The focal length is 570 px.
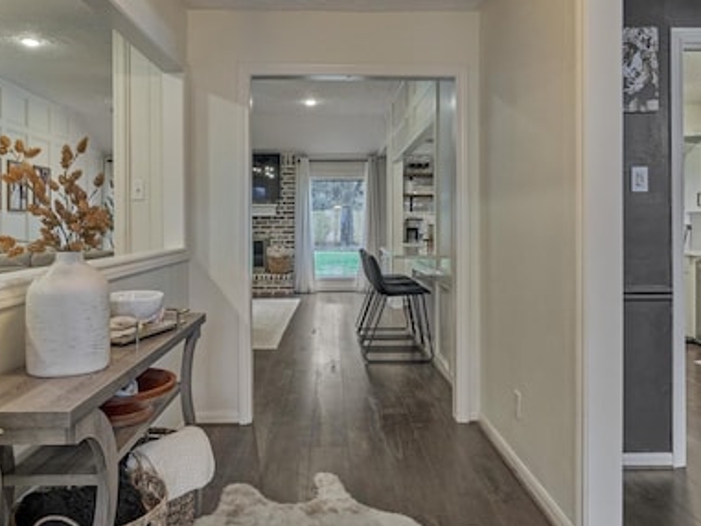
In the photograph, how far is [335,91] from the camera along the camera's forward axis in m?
6.02

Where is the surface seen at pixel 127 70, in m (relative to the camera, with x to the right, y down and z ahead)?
(-1.27, -1.10, 3.15)

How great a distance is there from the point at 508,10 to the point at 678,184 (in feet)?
3.88

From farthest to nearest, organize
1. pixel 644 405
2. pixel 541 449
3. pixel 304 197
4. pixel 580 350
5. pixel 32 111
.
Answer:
pixel 304 197 → pixel 32 111 → pixel 644 405 → pixel 541 449 → pixel 580 350

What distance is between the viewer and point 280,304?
8007 mm

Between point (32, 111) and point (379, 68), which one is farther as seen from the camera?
point (32, 111)

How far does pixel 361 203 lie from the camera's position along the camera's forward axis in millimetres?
10022

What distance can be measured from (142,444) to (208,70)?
6.87 ft

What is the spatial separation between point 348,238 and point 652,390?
24.8ft

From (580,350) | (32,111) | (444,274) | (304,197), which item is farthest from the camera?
(304,197)

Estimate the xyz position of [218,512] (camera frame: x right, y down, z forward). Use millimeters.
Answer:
(-517, 963, 2252)

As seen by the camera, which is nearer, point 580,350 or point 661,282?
point 580,350

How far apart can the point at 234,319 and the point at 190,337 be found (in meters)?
1.03

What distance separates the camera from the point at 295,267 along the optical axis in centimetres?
964

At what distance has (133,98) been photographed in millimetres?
3137

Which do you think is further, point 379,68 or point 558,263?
point 379,68

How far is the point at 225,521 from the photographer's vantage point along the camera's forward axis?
7.17ft

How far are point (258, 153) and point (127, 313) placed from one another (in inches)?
316

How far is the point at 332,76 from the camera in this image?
3.26m

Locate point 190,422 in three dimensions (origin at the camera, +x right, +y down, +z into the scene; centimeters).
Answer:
(-65, 64, 232)

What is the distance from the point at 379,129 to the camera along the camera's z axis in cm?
838

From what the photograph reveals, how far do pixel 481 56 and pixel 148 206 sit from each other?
2.07m

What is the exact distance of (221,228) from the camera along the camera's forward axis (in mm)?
3225
